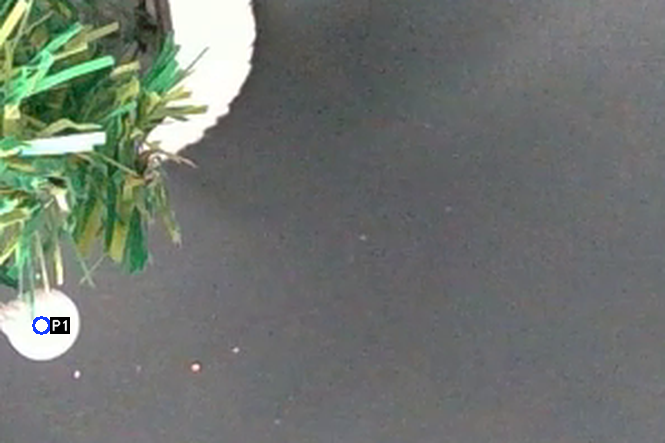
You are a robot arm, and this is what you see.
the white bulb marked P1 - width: 0.016 meters
